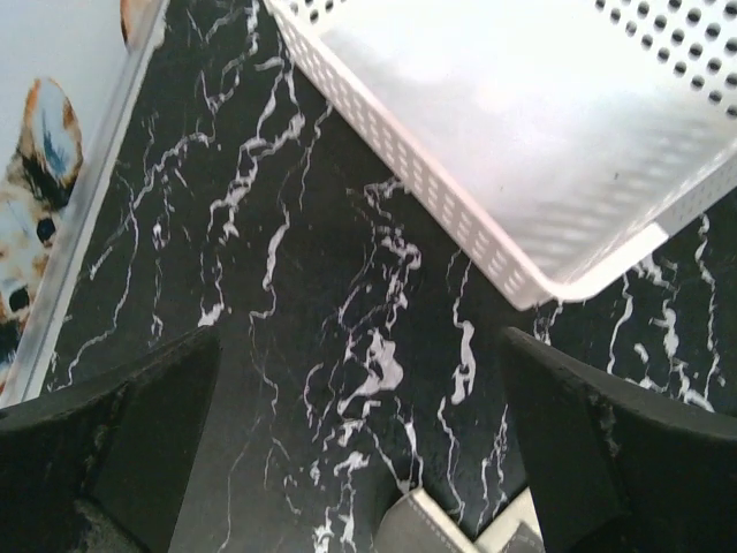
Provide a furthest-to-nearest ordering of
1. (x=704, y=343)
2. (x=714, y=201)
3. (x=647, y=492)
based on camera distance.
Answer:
(x=704, y=343) → (x=714, y=201) → (x=647, y=492)

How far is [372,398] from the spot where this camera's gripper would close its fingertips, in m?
0.155

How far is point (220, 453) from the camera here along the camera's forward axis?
0.963 ft

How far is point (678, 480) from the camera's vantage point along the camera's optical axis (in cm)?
6.5

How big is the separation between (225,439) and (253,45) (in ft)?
1.016

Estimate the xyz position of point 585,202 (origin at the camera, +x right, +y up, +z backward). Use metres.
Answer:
(0.154, 0.054, -0.306)

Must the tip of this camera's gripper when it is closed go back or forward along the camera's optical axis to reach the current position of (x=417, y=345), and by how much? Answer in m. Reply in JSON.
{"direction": "forward", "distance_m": 0.149}

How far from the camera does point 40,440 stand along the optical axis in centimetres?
6.8

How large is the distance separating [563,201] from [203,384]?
0.269m

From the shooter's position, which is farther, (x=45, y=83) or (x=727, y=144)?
(x=45, y=83)

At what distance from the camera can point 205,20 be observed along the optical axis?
385 mm

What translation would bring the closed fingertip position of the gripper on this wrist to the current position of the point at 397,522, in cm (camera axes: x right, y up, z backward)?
(2.2, -11.9, -10.5)

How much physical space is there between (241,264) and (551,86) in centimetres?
26.0

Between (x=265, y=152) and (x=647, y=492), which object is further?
(x=265, y=152)

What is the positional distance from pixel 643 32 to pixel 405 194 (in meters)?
0.197

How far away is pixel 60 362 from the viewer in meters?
0.320

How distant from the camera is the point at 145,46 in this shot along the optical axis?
393 mm

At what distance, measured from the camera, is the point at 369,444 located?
11.27 inches

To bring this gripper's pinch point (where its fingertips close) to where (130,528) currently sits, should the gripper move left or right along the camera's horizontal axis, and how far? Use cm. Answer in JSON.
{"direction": "left", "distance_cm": 4.7}

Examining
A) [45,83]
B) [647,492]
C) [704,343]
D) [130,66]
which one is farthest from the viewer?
[130,66]

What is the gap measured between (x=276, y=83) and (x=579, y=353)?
300 mm

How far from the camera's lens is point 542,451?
11.3 cm

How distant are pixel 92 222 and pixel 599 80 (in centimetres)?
39.5

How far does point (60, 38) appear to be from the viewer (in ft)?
1.209

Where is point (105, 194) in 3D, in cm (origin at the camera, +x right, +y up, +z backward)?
(-20.0, 6.8, -35.2)

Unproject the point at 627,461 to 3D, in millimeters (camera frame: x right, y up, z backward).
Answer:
(46, -31, -77)

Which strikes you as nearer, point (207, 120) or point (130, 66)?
point (207, 120)
